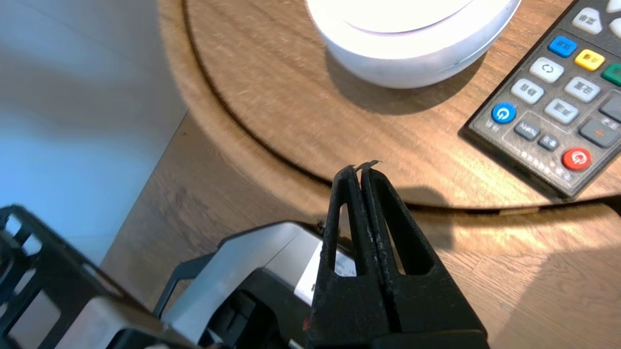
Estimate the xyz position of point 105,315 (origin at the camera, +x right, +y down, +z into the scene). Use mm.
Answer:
(-223, 150, 329)

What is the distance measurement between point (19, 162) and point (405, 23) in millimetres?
895

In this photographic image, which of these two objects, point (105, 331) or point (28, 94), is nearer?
point (105, 331)

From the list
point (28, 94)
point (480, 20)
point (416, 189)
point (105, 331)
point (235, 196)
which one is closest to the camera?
point (480, 20)

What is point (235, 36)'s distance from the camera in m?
0.204

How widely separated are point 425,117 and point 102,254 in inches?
47.62

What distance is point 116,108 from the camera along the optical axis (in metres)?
0.736

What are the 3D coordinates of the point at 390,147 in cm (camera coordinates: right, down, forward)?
(4.2, -1.5, 16.7)

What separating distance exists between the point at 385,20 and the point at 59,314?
44.6 cm

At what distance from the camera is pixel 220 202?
3.090ft

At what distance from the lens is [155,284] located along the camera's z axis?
984mm

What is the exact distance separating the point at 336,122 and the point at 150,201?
1042 mm

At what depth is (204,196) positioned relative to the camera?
96.8 centimetres

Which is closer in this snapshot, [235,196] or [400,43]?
[400,43]

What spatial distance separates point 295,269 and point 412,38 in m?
0.496

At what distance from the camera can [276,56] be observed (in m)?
0.194

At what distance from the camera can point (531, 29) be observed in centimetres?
14.9

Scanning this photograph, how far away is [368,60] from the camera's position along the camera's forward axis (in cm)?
11.9

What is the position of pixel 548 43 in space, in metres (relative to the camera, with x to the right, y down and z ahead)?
(0.102, -0.057, 0.132)

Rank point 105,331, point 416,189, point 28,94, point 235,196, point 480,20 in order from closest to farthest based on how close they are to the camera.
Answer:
point 480,20
point 416,189
point 105,331
point 28,94
point 235,196

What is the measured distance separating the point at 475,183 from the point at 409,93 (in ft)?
0.189

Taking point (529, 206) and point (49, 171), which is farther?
point (49, 171)

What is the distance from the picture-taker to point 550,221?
13.5 centimetres
